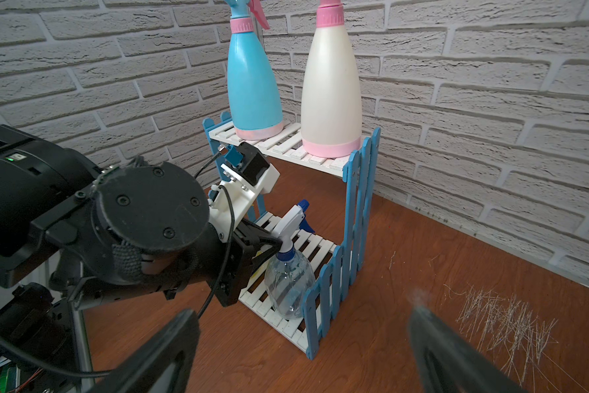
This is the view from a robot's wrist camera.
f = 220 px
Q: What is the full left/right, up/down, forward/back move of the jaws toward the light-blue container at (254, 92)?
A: Left 3.2 inches, up 2.6 inches and forward 11.8 inches.
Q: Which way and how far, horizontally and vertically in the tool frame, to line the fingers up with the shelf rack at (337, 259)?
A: Right 1.8 inches and down 5.8 inches.
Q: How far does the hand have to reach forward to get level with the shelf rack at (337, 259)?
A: 8.0 inches.
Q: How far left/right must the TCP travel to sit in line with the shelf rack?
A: Right 1.8 inches.
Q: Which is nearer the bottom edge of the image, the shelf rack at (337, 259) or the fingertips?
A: The fingertips.
